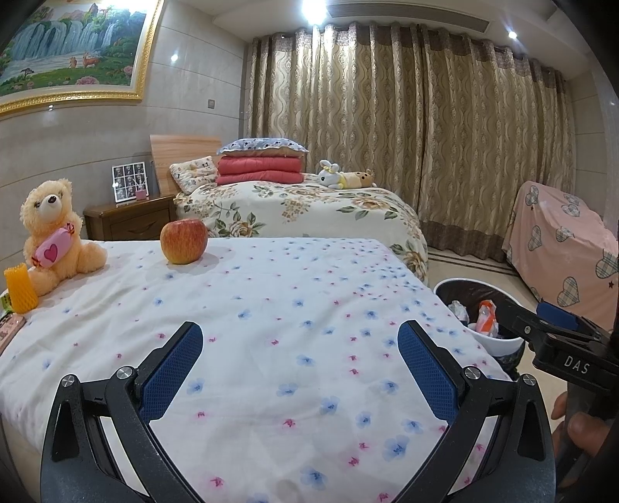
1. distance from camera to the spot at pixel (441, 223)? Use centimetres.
186.1 centimetres
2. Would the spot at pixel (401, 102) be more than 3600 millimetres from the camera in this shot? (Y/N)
N
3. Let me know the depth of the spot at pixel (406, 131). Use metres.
1.741 metres
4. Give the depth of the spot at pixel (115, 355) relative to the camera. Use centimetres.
17.6 centimetres
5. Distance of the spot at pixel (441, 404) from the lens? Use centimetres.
6.1 centimetres
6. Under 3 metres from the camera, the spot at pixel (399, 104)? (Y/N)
Y
